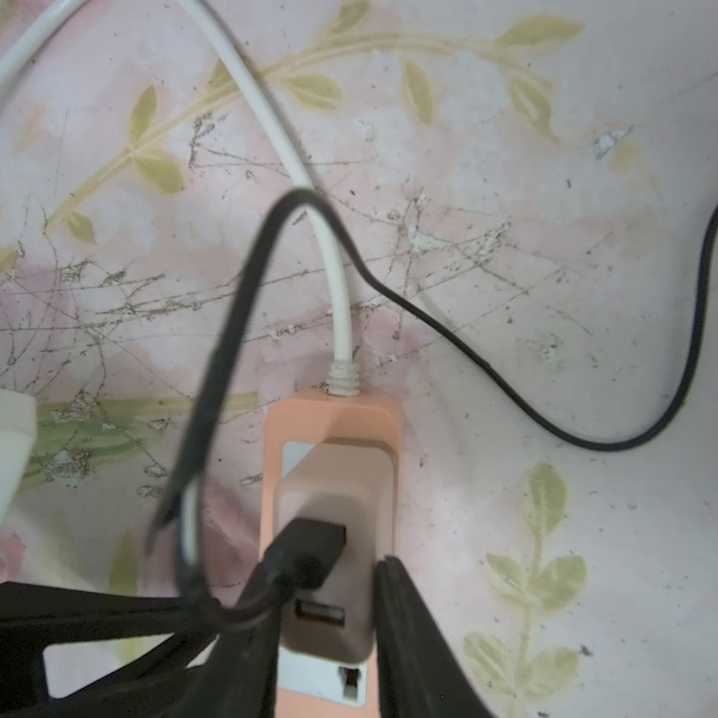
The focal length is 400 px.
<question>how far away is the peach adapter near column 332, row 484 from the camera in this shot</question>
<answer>Approx. 9.2 cm</answer>
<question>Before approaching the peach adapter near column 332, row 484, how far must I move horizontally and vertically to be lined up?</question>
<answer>0.2 cm to the right, 2.1 cm up</answer>
